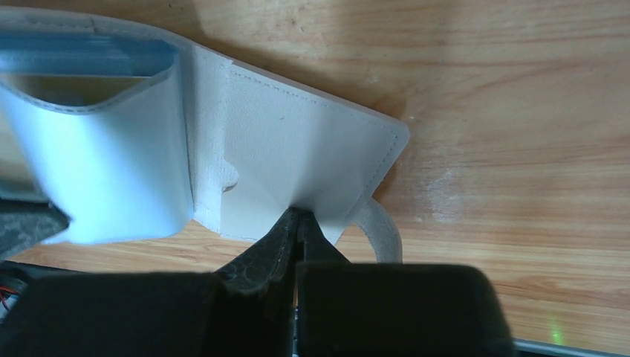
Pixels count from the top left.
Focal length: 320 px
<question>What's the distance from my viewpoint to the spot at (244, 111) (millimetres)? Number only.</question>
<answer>110</answer>
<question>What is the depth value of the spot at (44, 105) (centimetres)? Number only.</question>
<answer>9.0</answer>
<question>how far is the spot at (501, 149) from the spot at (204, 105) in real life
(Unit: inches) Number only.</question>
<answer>4.0</answer>
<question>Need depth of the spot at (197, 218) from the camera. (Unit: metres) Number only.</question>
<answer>0.166</answer>
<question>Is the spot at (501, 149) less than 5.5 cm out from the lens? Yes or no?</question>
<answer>No.</answer>
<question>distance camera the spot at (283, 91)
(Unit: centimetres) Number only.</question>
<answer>10.2</answer>
